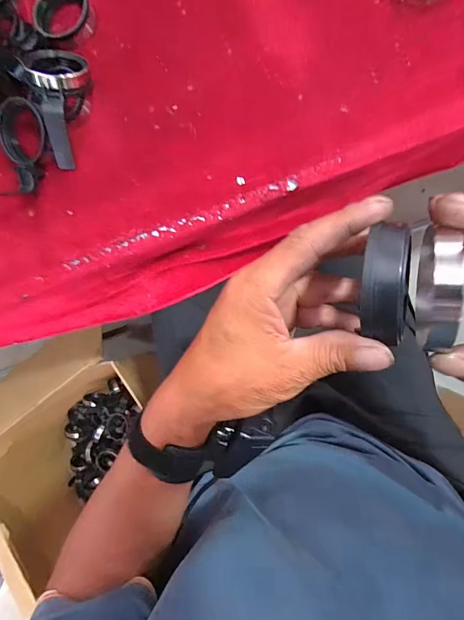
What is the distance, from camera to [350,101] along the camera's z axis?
36.2cm

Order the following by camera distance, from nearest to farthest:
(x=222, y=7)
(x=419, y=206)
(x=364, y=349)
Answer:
(x=364, y=349) < (x=222, y=7) < (x=419, y=206)

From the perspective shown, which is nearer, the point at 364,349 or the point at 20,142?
the point at 364,349

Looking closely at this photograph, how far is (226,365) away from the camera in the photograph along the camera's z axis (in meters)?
0.193

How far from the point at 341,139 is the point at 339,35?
0.117 meters

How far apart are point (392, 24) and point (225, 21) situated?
190mm

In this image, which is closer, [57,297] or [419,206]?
[57,297]

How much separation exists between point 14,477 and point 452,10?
1.304 m

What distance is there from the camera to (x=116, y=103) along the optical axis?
0.417m

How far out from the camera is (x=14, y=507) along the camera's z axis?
98.6cm

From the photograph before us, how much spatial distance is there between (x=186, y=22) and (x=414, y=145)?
0.308 meters

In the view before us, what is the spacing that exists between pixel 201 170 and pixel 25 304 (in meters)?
0.284

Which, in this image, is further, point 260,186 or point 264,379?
point 260,186

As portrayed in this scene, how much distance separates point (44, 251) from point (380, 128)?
16.15 inches

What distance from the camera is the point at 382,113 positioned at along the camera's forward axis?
0.355 meters

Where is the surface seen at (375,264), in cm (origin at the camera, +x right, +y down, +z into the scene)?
(7.1, -2.3, 16.5)

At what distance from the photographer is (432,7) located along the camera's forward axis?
352mm

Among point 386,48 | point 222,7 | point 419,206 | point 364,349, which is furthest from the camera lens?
point 419,206

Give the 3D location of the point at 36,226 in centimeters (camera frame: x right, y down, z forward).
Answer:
(-24.1, -10.4, 43.1)

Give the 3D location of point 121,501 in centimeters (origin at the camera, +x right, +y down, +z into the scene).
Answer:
(-8.4, 14.7, 26.9)

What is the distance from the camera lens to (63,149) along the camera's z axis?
1.329 feet

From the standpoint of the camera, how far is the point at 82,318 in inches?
19.52

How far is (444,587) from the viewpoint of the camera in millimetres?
205
